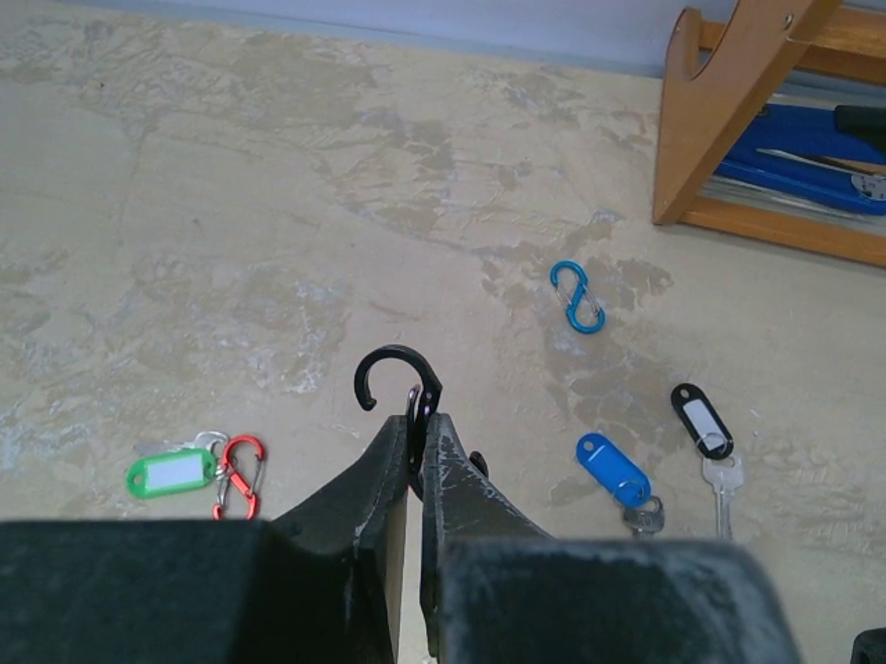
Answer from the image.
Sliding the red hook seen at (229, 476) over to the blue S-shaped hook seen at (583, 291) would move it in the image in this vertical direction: up.
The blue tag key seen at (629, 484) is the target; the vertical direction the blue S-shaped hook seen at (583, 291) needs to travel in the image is down.
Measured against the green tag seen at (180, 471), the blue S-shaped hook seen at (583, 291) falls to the right in the image.
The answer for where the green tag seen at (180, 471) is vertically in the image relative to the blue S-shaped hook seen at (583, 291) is down.
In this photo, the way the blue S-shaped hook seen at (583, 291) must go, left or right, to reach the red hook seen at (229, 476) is left.
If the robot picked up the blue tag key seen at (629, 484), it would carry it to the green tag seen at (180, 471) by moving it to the left in the frame.
